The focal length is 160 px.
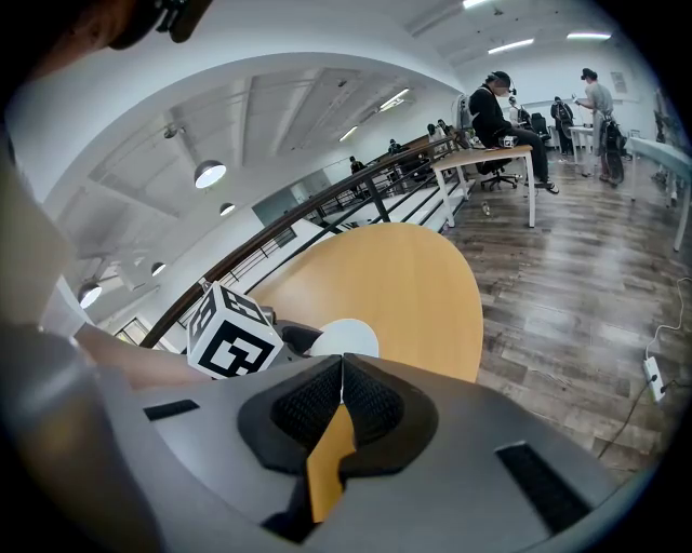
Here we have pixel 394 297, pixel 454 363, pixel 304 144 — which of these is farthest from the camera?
pixel 304 144

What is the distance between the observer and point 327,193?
1036mm

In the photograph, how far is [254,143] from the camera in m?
3.946

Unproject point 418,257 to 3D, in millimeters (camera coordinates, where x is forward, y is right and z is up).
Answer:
(365, 172, 39)

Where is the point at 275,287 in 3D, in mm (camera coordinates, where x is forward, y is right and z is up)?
(698, -315, -62)

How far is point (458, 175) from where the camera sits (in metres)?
1.953

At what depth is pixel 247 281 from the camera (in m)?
5.285

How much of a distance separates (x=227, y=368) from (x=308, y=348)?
6.21 inches

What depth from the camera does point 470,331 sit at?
183mm

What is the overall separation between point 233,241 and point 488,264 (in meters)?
6.812

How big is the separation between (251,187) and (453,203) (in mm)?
6272

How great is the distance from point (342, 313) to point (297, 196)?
6760 millimetres

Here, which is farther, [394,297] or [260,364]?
[394,297]

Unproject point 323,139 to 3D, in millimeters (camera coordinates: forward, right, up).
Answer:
(5745, -922, 5668)

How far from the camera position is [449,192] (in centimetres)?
208.1

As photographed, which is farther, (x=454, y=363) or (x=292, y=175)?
(x=292, y=175)

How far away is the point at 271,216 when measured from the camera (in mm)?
5825

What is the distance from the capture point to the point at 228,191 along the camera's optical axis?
185.49 inches

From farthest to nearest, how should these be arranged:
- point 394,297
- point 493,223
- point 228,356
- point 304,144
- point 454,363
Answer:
point 304,144 → point 493,223 → point 394,297 → point 454,363 → point 228,356

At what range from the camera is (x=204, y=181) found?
5.734 feet

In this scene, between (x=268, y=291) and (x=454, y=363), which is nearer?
(x=454, y=363)

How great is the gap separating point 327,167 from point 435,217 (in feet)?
20.312

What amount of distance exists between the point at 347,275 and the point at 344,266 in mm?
67
